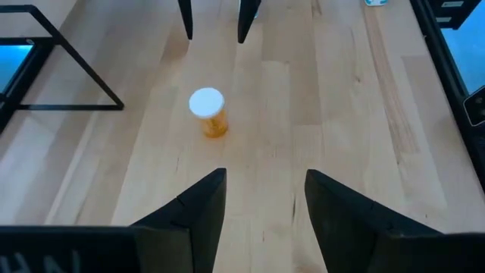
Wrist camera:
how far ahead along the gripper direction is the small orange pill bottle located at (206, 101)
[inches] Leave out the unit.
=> 8.7
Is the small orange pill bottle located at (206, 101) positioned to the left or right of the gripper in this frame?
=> left
